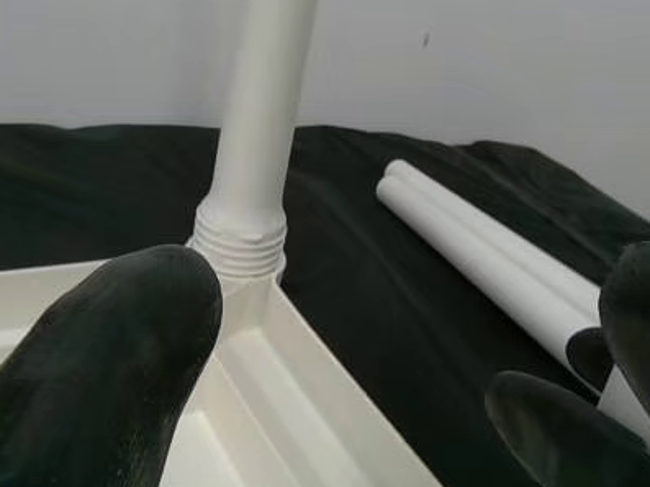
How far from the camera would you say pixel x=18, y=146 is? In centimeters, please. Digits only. 50.9
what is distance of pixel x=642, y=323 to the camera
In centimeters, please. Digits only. 8.4
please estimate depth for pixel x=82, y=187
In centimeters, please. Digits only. 49.6
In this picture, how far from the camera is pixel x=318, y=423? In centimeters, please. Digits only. 32.7
